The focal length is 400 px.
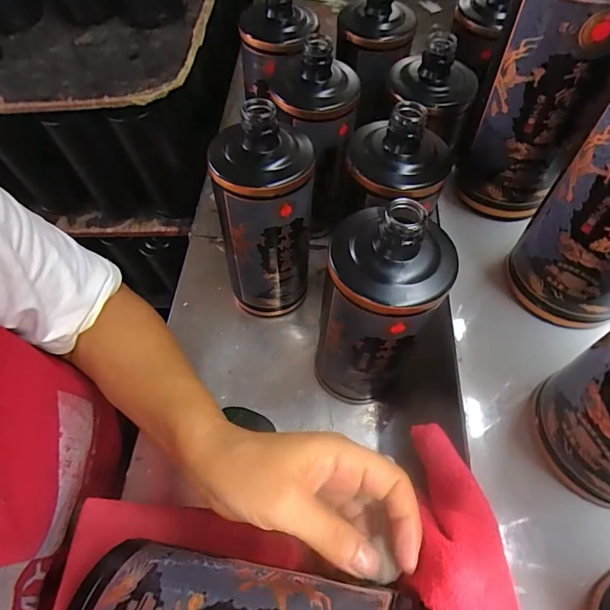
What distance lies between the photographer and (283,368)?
1.276 ft

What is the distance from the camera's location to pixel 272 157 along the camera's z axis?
29.4 cm

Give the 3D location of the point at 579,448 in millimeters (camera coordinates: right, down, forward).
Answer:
(137, 72, 202)

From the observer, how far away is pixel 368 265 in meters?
0.24

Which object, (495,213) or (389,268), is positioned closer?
(389,268)

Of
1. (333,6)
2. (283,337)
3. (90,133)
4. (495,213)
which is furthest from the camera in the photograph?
(333,6)

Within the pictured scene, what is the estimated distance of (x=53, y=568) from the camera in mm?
323

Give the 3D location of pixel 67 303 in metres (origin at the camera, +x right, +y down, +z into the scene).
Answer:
(-0.172, -0.001, 0.293)

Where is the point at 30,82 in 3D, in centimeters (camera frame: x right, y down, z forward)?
(-31.8, -25.7, 46.8)

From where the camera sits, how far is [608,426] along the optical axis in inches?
7.10

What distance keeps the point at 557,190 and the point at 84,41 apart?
0.58 meters

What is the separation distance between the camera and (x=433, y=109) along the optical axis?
1.108 ft

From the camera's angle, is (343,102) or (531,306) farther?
(343,102)

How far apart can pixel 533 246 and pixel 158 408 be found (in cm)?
26.2

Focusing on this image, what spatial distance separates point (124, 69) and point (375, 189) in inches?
14.24

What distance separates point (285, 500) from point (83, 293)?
0.21 metres

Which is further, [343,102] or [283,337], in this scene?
[283,337]

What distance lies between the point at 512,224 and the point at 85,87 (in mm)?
465

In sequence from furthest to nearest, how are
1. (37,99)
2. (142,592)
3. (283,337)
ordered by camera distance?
1. (37,99)
2. (283,337)
3. (142,592)

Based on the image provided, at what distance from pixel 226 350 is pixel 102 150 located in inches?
14.14

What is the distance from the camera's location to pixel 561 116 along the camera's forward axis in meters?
0.25

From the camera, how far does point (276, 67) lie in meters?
0.41

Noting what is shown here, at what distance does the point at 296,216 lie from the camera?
31.8cm
